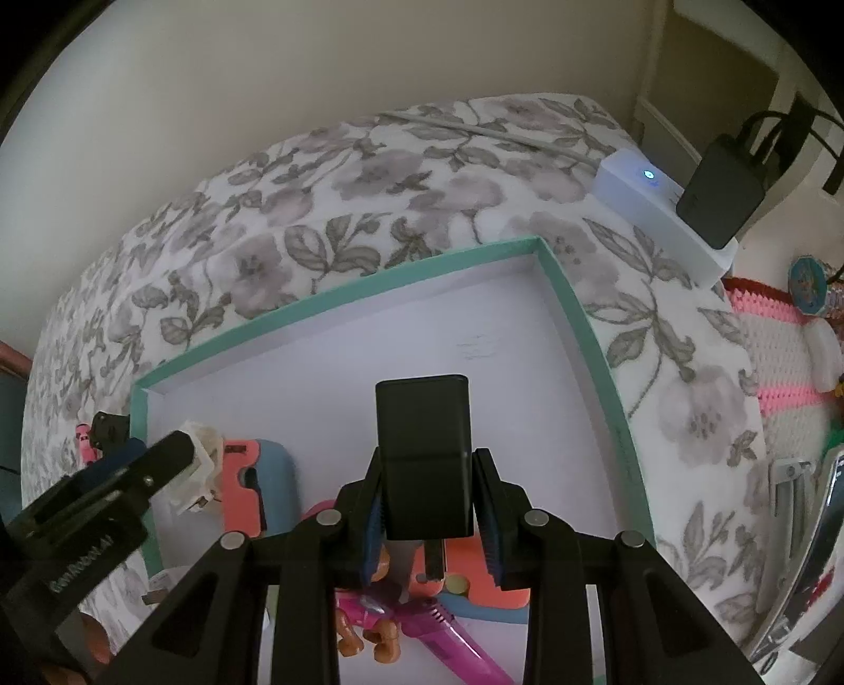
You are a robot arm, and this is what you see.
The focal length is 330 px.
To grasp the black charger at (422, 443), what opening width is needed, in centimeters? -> Around 2.7cm across.
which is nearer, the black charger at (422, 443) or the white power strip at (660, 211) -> The black charger is the nearer one.
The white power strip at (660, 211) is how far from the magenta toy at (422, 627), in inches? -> About 10.5in apart.
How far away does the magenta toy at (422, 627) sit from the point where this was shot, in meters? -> It's 0.103m away.
